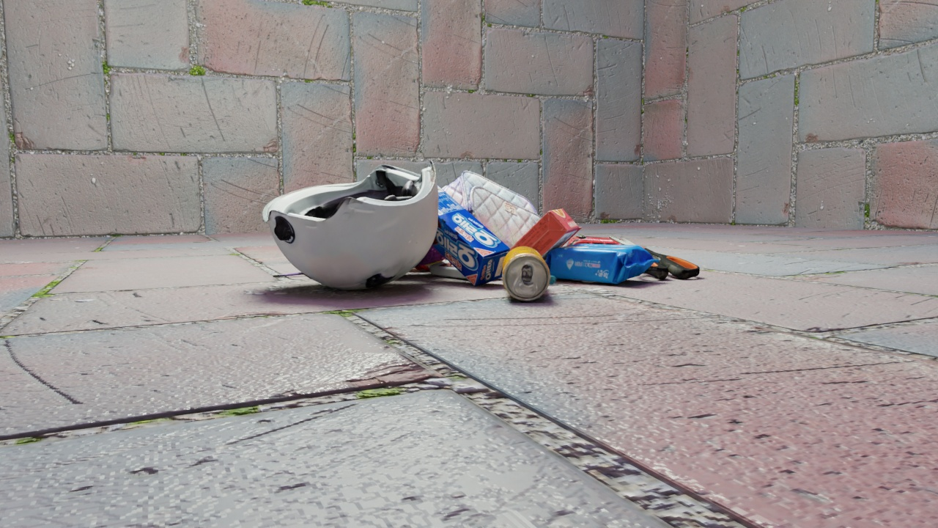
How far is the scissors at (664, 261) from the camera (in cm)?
110.9
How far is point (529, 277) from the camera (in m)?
0.834
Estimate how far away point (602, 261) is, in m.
0.974
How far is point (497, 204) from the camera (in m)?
1.099
